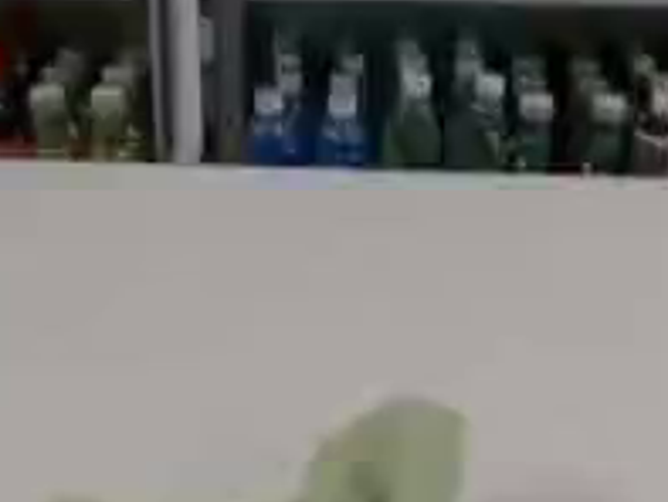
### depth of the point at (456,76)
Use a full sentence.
From where the picture was taken, the point at (456,76) is about 1.33 m away.

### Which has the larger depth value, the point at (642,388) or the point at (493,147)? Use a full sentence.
In terms of distance to the camera, between the point at (642,388) and the point at (493,147) the larger belongs to the point at (493,147).

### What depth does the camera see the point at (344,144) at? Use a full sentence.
The camera sees the point at (344,144) at a depth of 1.28 m.

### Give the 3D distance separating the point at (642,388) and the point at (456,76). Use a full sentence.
The point at (642,388) and the point at (456,76) are 0.97 m apart.

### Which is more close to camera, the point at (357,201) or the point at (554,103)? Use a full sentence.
Between the point at (357,201) and the point at (554,103), the lens is nearest to the point at (357,201).

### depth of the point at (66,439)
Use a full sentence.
From where the picture was taken, the point at (66,439) is about 0.36 m away.

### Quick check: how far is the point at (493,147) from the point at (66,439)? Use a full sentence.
The vector from the point at (493,147) to the point at (66,439) has a length of 0.98 m.

